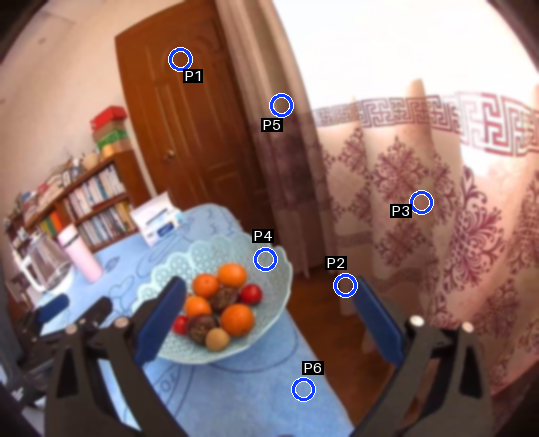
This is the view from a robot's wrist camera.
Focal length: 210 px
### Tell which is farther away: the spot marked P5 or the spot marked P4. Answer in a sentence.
Depth comparison of the spot marked P5 and the spot marked P4: the farther is the spot marked P5.

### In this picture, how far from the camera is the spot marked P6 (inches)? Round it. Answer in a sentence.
From the viewpoint of this photo, the spot marked P6 is 6 in away.

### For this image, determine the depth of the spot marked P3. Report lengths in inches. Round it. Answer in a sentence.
The camera sees the spot marked P3 at a depth of 13 in.

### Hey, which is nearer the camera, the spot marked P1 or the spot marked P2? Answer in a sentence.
Of the spot marked P1 and the spot marked P2, the one in front from the camera's view is the spot marked P2.

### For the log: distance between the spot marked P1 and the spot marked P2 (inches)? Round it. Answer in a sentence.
The Euclidean distance from the spot marked P1 to the spot marked P2 measures 63 in.

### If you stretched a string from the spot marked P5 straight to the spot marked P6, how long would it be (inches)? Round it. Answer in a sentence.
The direct distance between the spot marked P5 and the spot marked P6 works out to 36 in.

